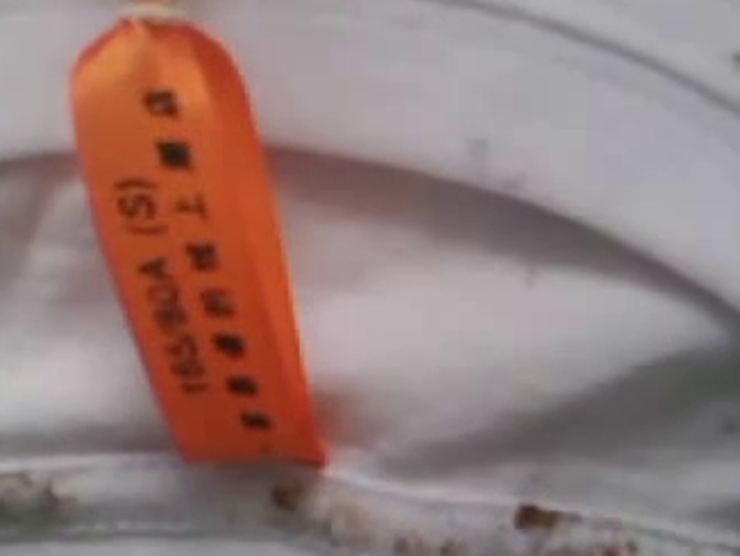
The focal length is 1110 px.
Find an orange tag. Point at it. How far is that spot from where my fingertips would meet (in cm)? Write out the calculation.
Where the fingertips would meet: at (342, 504), depth ≈ 12.0 cm
Orange tag: at (173, 159), depth ≈ 10.0 cm
Forward = object depth − fingertip depth = 10.0 − 12.0 = -2.0 cm
Right of the fingertips ≈ -1.5 cm
Down from the fingertips ≈ -3.6 cm
Distance = √(forward² + right² + down²) = √((-2.0)² + (-1.5)² + (-3.6)²) = 4.4 cm
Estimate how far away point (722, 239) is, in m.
0.118
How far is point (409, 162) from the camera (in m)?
0.116
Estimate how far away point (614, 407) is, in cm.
12.2
